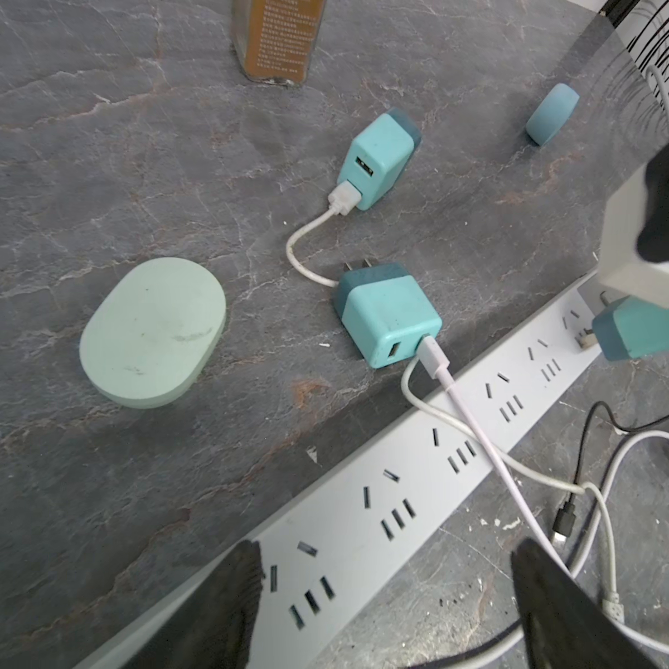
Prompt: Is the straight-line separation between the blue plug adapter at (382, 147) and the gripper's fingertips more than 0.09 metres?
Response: Yes

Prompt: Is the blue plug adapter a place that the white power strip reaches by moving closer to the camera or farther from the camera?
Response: farther

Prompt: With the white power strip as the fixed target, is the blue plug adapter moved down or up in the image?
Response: down

